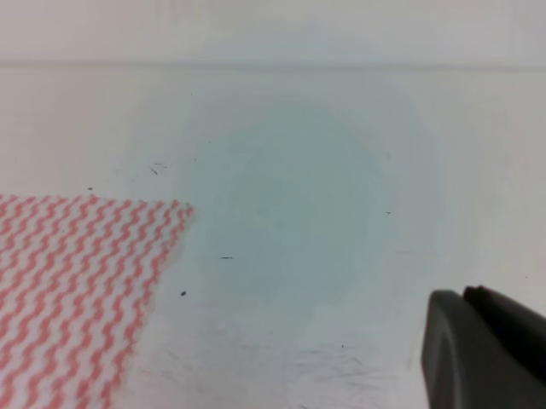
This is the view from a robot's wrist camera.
1. I need to know if the spot at pixel (x=242, y=58) is closer than 300 mm to the camera. Write 1 for yes and 0 for no.
0
2. I need to know: is the spot at pixel (x=100, y=313) nearer the camera than the spot at pixel (x=239, y=189) is? Write 1 for yes and 0 for no.
1
3. Under 880 mm from the camera, the spot at pixel (x=368, y=176)? Write 1 for yes and 0 for no.
1
4. Could you estimate how far the spot at pixel (x=321, y=248) is from the camera?
378 mm.
5. Distance of the spot at pixel (x=82, y=235) from the lens?
398 mm.
